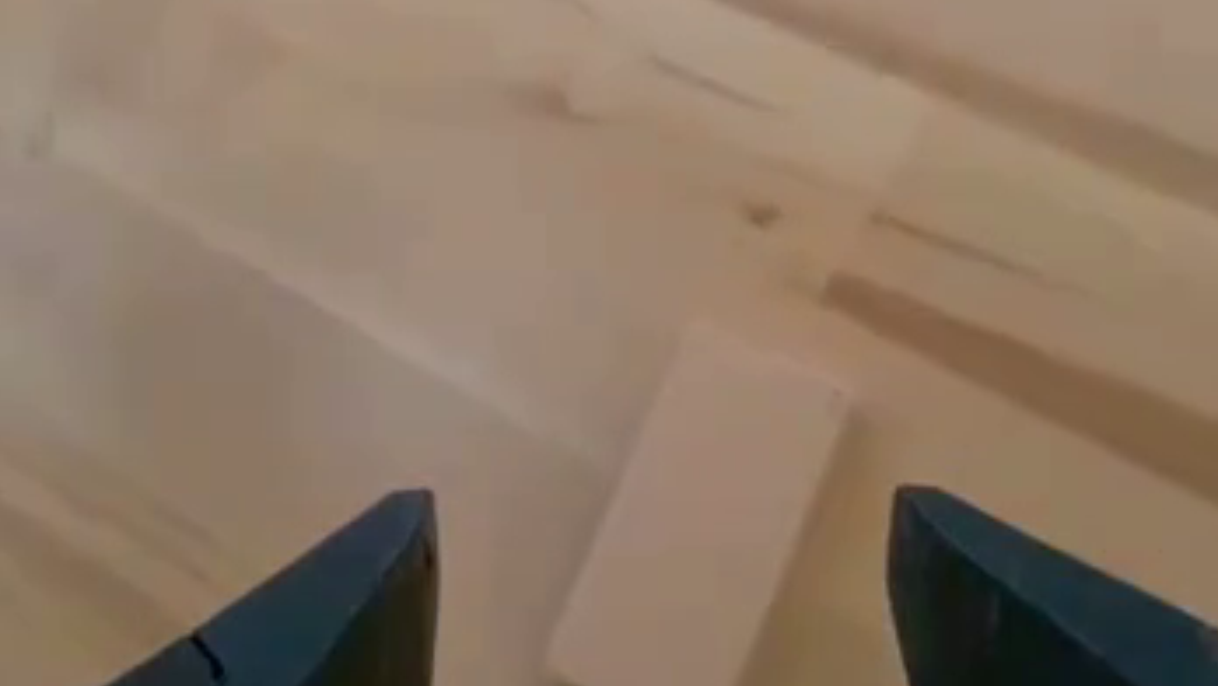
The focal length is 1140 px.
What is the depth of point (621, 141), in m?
0.214
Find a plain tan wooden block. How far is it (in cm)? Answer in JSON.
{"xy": [698, 544], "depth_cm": 17.9}
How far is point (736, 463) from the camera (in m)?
0.181
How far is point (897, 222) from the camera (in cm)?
20.0
